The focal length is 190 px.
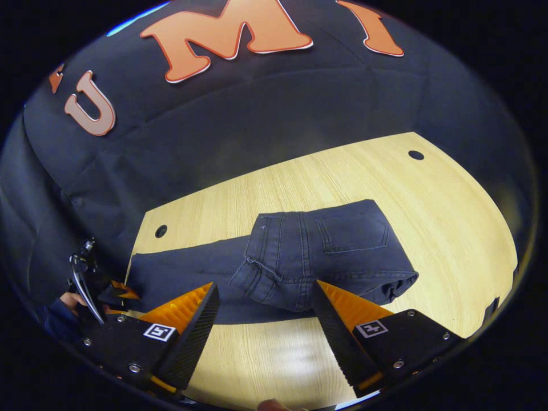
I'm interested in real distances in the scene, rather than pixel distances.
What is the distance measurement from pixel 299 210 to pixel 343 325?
0.297m

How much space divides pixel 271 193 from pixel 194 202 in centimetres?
23.4

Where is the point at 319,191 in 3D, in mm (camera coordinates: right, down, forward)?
(100, -35, 392)

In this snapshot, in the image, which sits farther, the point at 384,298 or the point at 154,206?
the point at 154,206

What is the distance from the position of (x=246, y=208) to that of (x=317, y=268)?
23.3 centimetres

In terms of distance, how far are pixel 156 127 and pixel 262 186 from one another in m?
0.360

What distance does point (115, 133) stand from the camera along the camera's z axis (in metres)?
0.352

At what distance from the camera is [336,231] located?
287 millimetres

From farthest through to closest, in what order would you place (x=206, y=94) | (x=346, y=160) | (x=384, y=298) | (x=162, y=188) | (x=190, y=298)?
(x=162, y=188) → (x=346, y=160) → (x=206, y=94) → (x=384, y=298) → (x=190, y=298)

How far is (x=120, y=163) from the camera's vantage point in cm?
43.3

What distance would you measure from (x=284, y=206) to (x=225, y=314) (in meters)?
0.265

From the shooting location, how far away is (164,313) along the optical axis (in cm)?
8.3

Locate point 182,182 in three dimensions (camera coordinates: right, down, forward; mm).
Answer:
(-301, -89, 550)

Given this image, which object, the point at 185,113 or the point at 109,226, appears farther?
the point at 109,226

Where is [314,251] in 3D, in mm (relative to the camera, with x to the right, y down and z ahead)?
(63, 79, 266)

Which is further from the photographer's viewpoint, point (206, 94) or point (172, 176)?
point (172, 176)

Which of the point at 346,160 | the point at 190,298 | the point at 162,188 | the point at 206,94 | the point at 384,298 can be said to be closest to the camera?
the point at 190,298

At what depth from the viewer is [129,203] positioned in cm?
56.6

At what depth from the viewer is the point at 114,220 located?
1.961 feet

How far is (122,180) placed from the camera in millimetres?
483

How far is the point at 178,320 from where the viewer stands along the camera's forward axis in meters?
0.079

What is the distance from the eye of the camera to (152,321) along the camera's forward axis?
0.070m

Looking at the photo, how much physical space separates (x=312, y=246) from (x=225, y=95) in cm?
42.6
